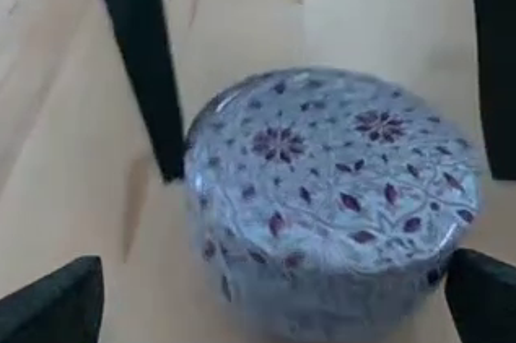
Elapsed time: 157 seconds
Query: Before I do anything, I need to know how wide the small round patterned tin near (331, 192) is. Measure in meters. Number only.
Result: 0.053
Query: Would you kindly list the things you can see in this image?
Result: I can see a round patterned container, a light wooden surface and several dark gripper parts.
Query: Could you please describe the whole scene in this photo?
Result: A round, pale container with a floral and leaf pattern sits on a light wooden surface. Dark gripper parts reach into view from the top and bottom edges of the photo. The picture is slightly blurry.
Query: In this picture, how far from the camera is the small round patterned tin near (331, 192)? Measure in meters. Number only.
Result: 0.099
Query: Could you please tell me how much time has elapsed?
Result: 157 seconds
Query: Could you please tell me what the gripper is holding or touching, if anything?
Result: The gripper parts are around the round patterned container and appear to be touching or very near it, though a firm hold isn't clear.
